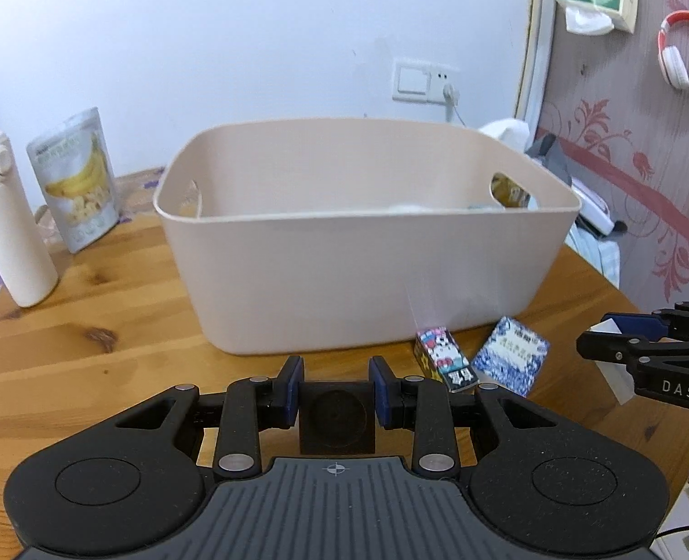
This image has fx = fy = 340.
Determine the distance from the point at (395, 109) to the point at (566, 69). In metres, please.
0.471 metres
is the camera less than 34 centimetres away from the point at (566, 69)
no
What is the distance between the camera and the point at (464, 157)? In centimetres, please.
34.8 centimetres
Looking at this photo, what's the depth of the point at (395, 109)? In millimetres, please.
641 millimetres
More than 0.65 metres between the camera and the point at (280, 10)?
no
